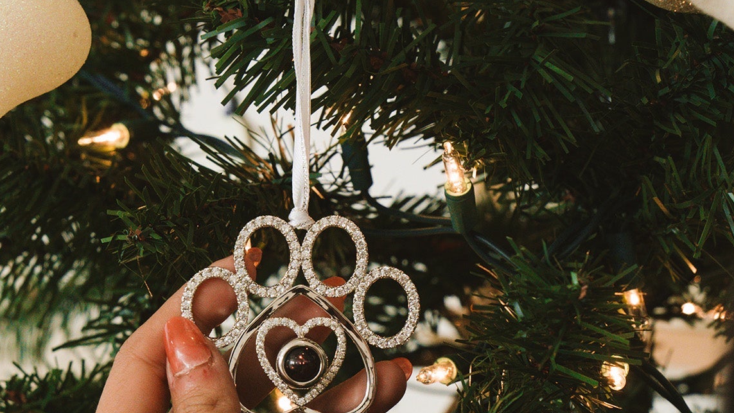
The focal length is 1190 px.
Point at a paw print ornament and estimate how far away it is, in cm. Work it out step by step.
Position in the image: (302, 350)
Edges: (239, 234), (372, 402)
Span in pixels = √((372 - 239)² + (402 - 234)²) = 214 px
True span ≈ 7.0 cm
Distance = focal length × true span / span in pixels = 1190 × 7.0 / 214 = 38.9 cm
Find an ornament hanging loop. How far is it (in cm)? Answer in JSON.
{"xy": [305, 36], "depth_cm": 35.6}
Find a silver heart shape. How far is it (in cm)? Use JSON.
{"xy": [306, 408], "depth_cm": 39.0}
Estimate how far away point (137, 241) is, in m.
0.371
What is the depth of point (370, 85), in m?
0.369
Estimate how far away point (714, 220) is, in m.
0.359
